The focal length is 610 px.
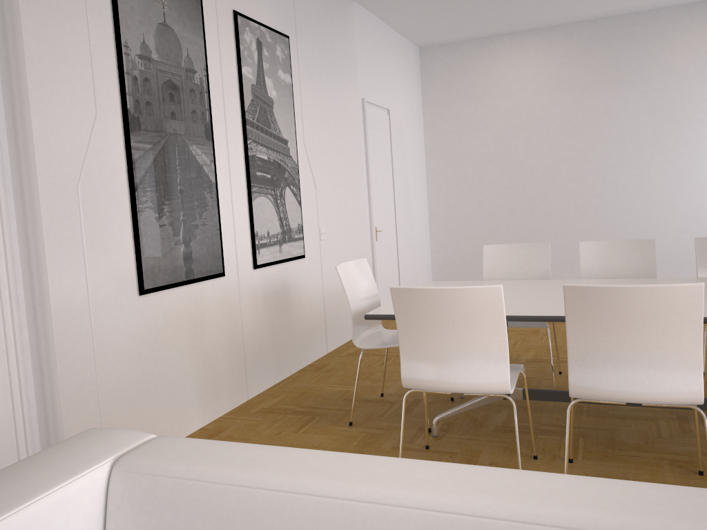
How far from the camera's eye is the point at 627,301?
2.24m

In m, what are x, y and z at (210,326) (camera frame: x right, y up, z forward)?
(-0.89, -0.46, 3.82)

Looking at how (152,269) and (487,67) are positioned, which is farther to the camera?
(487,67)

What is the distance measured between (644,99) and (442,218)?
10.1 ft

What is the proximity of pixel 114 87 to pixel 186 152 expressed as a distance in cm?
60

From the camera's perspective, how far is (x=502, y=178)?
341 inches

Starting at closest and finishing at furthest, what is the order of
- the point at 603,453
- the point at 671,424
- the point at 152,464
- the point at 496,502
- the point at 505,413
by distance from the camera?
the point at 496,502, the point at 152,464, the point at 603,453, the point at 671,424, the point at 505,413

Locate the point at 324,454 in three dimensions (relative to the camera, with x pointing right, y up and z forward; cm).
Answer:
(-5, -35, 105)

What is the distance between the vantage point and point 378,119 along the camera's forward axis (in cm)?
718

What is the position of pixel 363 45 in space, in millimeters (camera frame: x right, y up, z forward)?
(112, 2324, 6871)

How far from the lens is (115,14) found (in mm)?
3149

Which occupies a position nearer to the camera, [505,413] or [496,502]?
[496,502]

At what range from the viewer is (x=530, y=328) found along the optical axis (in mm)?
5820

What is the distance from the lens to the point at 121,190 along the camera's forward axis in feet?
10.4

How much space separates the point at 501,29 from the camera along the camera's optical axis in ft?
27.0

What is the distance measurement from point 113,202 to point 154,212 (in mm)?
282

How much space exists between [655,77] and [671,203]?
1617 mm

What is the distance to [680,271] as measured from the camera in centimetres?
792

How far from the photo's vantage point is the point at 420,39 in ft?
27.8

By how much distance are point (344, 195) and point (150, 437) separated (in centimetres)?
471

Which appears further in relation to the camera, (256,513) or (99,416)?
(99,416)

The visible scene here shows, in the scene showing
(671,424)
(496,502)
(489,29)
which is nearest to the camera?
(496,502)

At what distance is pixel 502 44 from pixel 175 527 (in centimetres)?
851
